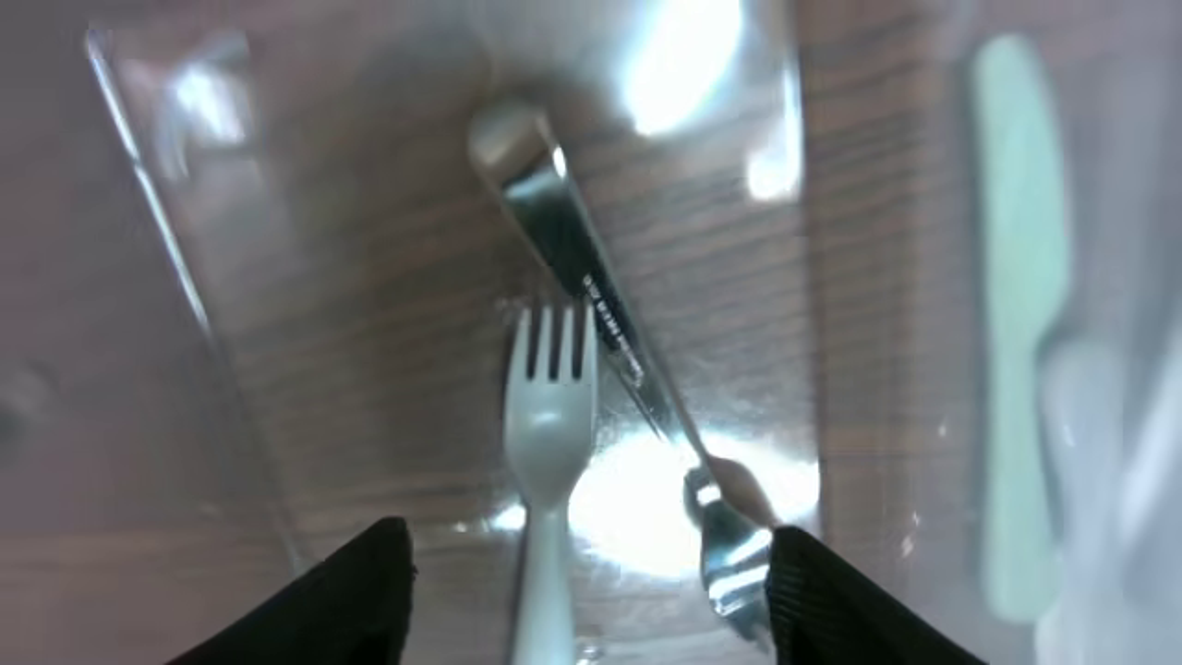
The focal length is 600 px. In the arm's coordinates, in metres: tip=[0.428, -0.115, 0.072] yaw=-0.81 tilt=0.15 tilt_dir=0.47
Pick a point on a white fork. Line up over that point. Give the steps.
White fork: at (551, 398)
Going straight down, the gripper lands at: (578, 373)
Error right in the image ≈ -0.008 m
Error up in the image ≈ -0.007 m
Image right, in the arm's axes = (cos(yaw), sin(yaw)) = (cos(-0.81), sin(-0.81)) = (0.689, -0.724)
Image up, in the arm's axes = (-sin(yaw), cos(yaw)) = (0.724, 0.689)
Move = error right · image right + error up · image up = -0.008 · (0.689, -0.724) + (-0.007) · (0.724, 0.689) = (-0.011, 0.001) m
Target = tip + move = (0.428, -0.115) + (-0.011, 0.001) = (0.417, -0.114) m
Distance to move = √((-0.011)² + 0.001²) = 0.011 m
Lined up to begin with (within 0.02 m)? 0.011 < 0.02, so yes
